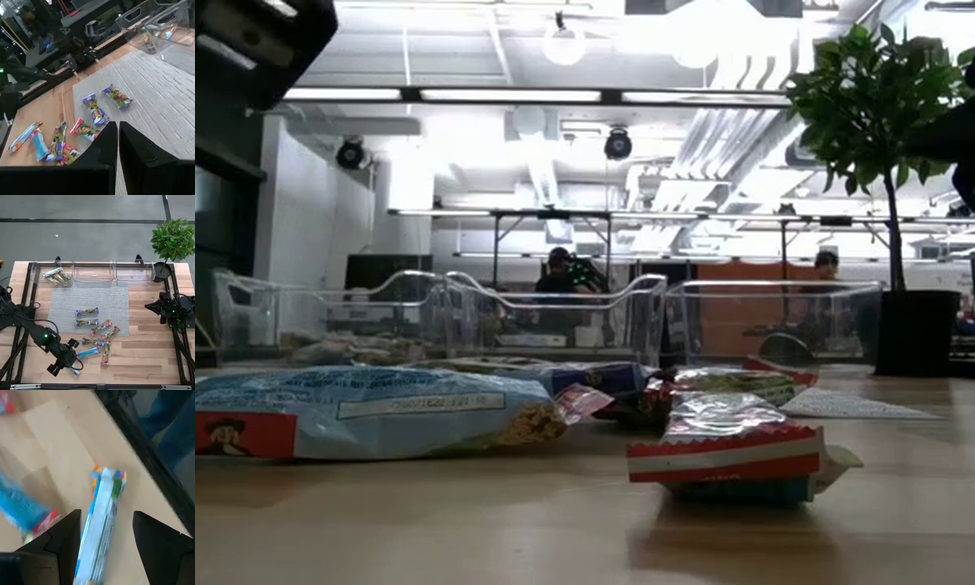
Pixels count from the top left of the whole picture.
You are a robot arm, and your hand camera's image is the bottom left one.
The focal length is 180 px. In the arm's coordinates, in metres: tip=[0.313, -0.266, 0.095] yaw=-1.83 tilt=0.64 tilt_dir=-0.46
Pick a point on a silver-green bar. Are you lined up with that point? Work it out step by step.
Silver-green bar: at (107, 490)
Spot straight below the gripper: (93, 527)
Gap right in the picture ≈ 0.014 m
Gap up in the picture ≈ 0.039 m
Picture right, in the arm's axes = (cos(yaw), sin(yaw)) = (cos(-1.83), sin(-1.83)) = (-0.256, -0.967)
Picture up, in the arm's axes = (-sin(yaw), cos(yaw)) = (0.967, -0.256)
Move = gap right × picture right + gap up × picture up = 0.014 × (-0.256, -0.967) + 0.039 × (0.967, -0.256) = (0.034, -0.024) m
Goal = tip + move = (0.313, -0.266) + (0.034, -0.024) = (0.347, -0.290) m
Distance to move = √(0.034² + (-0.024)²) = 0.042 m
Lined up (within 0.02 m)? 0.042 ≥ 0.02, so no
